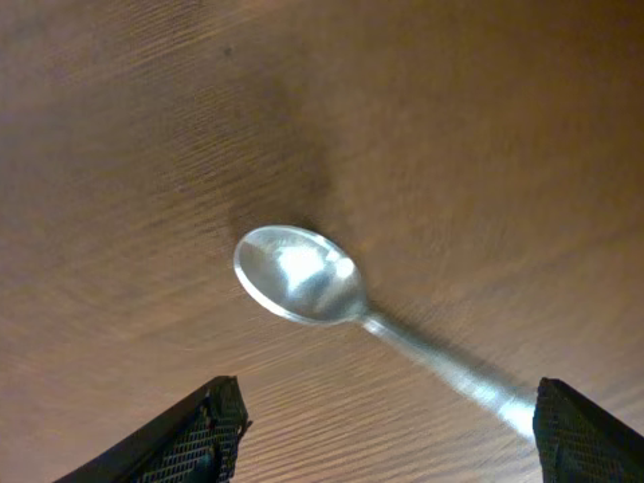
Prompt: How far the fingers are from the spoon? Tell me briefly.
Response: The separation between the fingertips and the spoon measures 13.2 centimeters.

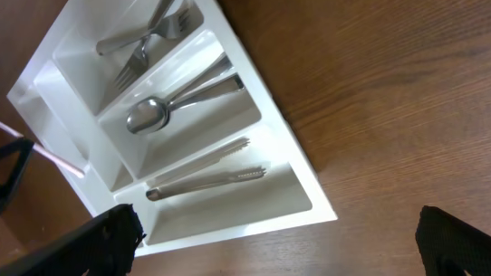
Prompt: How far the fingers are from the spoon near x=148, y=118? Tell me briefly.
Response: The separation between the fingertips and the spoon near x=148, y=118 measures 33.0 centimeters.

